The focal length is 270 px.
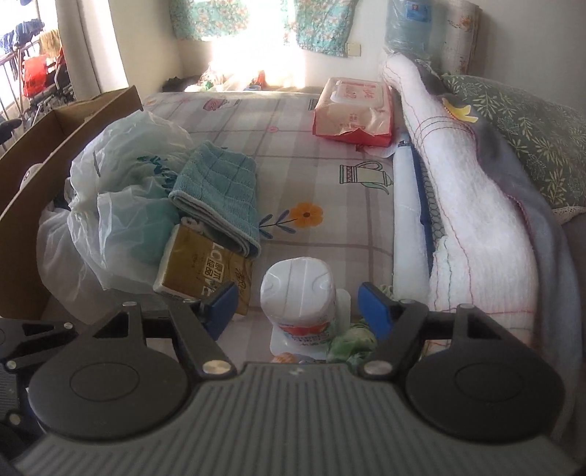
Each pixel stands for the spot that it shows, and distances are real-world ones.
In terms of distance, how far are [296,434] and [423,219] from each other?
0.256 m

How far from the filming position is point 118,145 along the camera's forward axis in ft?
0.733

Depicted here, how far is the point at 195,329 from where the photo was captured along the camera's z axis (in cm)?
7.2

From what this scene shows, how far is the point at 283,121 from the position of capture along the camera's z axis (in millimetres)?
467

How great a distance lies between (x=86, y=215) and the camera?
7.52 inches

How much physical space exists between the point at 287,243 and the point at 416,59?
1.385 ft

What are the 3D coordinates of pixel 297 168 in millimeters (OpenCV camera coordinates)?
(1, -81, 371)

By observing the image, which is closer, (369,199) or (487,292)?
(487,292)

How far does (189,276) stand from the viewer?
19.6 cm

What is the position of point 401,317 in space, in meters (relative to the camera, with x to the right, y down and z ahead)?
(0.033, 0.029, 0.080)

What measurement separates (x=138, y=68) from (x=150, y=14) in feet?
1.474

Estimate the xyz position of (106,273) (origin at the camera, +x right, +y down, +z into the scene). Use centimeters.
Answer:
(-15.7, 3.8, 18.4)

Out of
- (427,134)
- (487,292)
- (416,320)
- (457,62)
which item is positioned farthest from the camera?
(457,62)

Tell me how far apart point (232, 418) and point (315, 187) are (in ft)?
1.026

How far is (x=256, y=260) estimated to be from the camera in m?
0.269

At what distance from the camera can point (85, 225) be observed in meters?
0.185

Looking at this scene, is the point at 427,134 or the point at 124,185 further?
the point at 427,134

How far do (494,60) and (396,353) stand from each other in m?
2.001

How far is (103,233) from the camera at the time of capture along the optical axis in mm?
178

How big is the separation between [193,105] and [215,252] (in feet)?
1.552

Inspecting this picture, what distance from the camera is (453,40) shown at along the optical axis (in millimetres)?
1150

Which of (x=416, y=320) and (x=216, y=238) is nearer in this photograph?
(x=416, y=320)

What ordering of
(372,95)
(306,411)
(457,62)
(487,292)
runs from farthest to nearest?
1. (457,62)
2. (372,95)
3. (487,292)
4. (306,411)
